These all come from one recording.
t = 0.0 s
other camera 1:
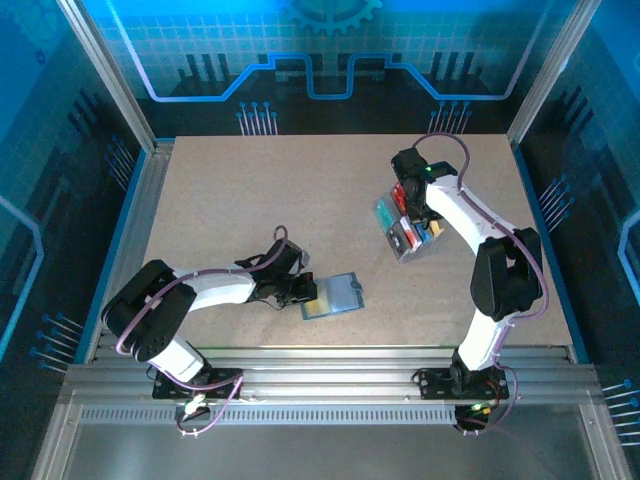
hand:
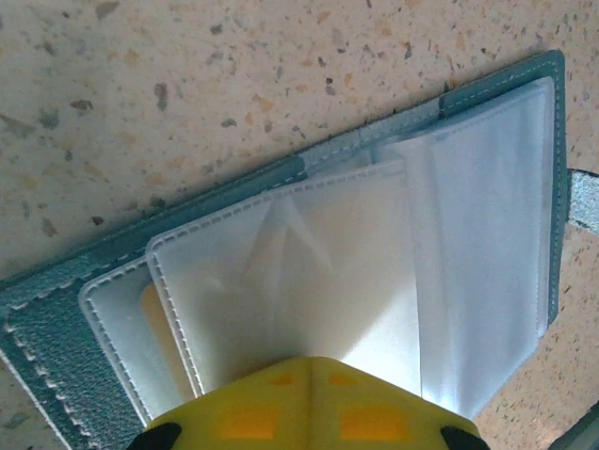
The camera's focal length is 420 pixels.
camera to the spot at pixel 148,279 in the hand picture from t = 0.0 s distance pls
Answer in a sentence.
As far as I can tell, the spot at pixel 148,279 in the hand picture from t = 0.0 s is 7.4 cm from the camera.
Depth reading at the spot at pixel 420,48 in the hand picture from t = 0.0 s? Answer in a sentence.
From the lens, the spot at pixel 420,48 in the hand picture from t = 0.0 s is about 9.9 cm away.
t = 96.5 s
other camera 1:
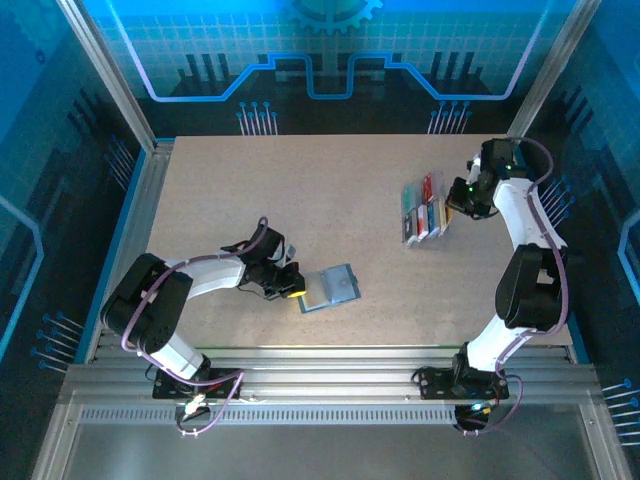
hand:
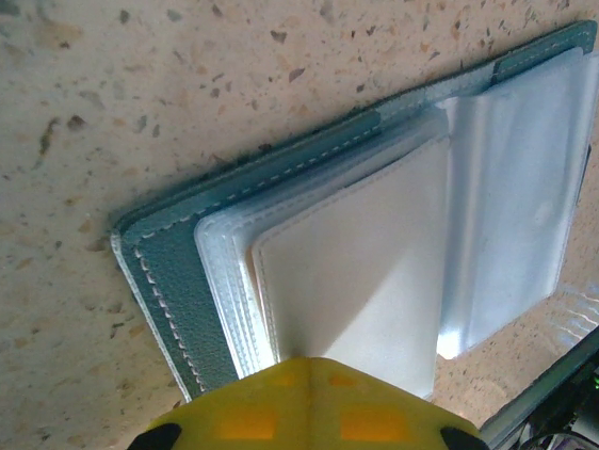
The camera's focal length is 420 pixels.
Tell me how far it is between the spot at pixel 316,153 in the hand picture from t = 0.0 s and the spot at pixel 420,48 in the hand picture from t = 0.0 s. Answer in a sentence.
A string stretched from the spot at pixel 316,153 in the hand picture from t = 0.0 s to the spot at pixel 420,48 in the hand picture from t = 0.0 s would measure 3.9 cm.
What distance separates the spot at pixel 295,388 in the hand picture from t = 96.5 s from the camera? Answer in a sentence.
The picture puts the spot at pixel 295,388 in the hand picture from t = 96.5 s at a depth of 7.5 cm.
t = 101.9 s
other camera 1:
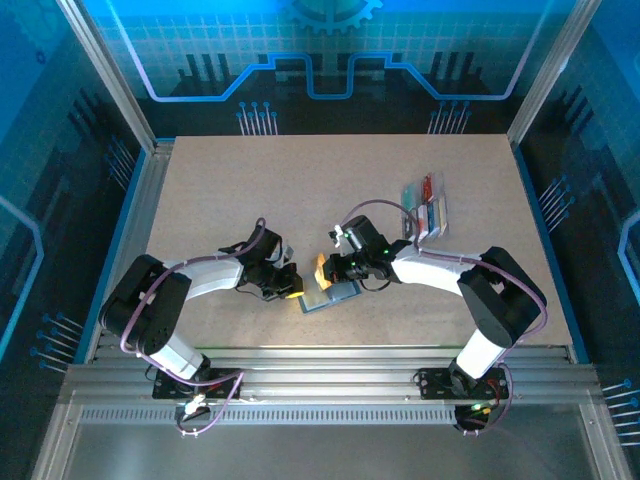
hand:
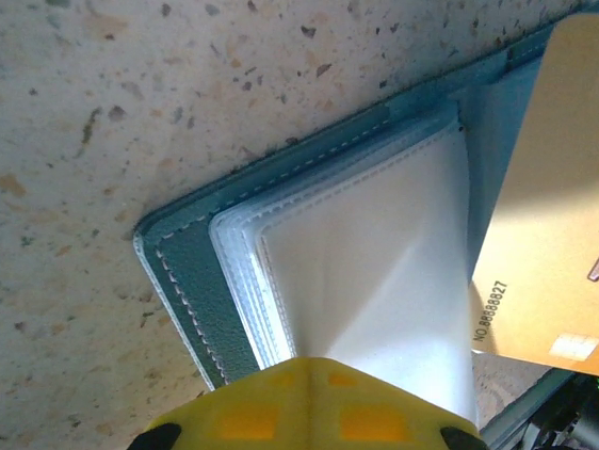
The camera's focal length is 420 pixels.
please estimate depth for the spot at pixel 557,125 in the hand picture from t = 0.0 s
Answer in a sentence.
In camera coordinates, the spot at pixel 557,125 in the hand picture from t = 0.0 s has a depth of 13.6 cm.
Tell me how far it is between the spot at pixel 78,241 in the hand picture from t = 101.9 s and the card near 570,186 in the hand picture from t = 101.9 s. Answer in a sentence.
The distance of the spot at pixel 78,241 in the hand picture from t = 101.9 s from the card near 570,186 in the hand picture from t = 101.9 s is about 8.4 cm.
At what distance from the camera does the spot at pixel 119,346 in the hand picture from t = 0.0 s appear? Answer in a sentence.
From where the picture was taken, the spot at pixel 119,346 in the hand picture from t = 0.0 s is about 7.4 cm away.
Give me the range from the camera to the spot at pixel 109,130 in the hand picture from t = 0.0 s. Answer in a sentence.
The range from the camera to the spot at pixel 109,130 in the hand picture from t = 0.0 s is 6.6 cm.
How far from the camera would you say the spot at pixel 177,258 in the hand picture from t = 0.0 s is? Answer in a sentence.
The range from the camera to the spot at pixel 177,258 in the hand picture from t = 0.0 s is 7.5 cm.
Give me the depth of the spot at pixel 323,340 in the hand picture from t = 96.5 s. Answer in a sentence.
Relative to the camera, the spot at pixel 323,340 in the hand picture from t = 96.5 s sits at a depth of 9.3 cm.
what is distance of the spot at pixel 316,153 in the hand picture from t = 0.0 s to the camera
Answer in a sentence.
The estimated depth of the spot at pixel 316,153 in the hand picture from t = 0.0 s from the camera is 8.7 cm.
